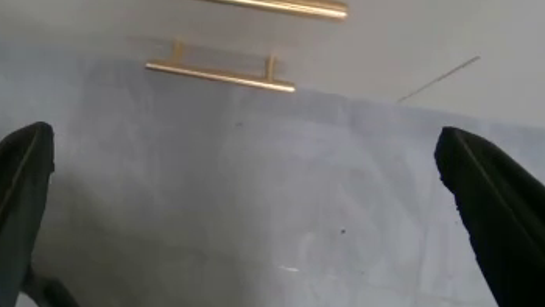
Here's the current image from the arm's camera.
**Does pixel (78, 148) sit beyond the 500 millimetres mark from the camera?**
yes

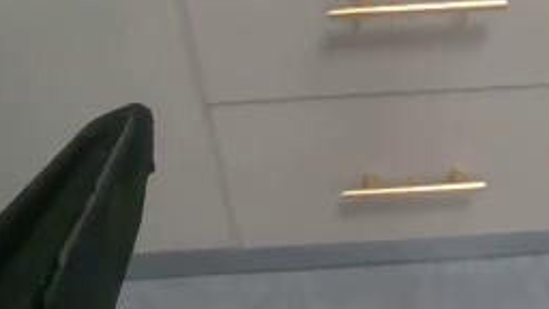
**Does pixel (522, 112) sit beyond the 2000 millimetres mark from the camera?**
no

